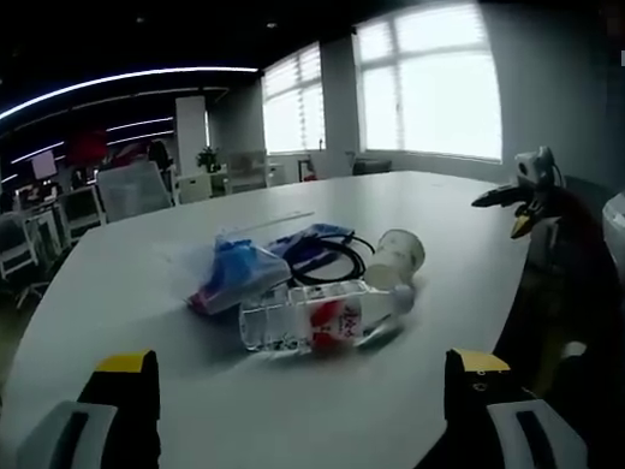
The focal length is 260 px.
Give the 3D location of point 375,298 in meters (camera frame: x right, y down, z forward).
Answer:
(0.061, 0.062, 0.236)

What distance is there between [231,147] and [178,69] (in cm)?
271.9

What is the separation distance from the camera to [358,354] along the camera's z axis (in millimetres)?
225

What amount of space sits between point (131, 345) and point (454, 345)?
35.9 cm

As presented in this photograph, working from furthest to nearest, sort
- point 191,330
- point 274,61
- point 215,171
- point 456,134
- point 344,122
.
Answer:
point 274,61 > point 215,171 > point 344,122 > point 456,134 > point 191,330

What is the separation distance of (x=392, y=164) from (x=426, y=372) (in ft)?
9.45

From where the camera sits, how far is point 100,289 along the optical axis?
0.34 m

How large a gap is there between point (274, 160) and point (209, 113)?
9.086ft

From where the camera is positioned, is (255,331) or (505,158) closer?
(255,331)

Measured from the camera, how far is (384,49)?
238.6 centimetres

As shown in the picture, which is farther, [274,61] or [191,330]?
[274,61]

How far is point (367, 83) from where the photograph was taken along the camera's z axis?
2.76 meters

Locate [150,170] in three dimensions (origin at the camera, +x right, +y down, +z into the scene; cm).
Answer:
(-103.9, -41.6, 136.7)

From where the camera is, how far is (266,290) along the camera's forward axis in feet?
0.80

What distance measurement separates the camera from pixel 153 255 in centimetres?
48.5

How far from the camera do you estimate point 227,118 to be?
5.62 m

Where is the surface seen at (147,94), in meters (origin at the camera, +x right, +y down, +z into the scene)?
(-3.575, -3.055, 4.052)

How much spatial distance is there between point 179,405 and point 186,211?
2.825 feet

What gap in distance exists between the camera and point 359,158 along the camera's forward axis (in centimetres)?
307.9

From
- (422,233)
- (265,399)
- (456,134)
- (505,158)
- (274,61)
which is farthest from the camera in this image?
(274,61)

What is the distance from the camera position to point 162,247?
1.765ft

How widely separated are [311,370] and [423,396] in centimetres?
10.3

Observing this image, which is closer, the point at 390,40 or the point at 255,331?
the point at 255,331
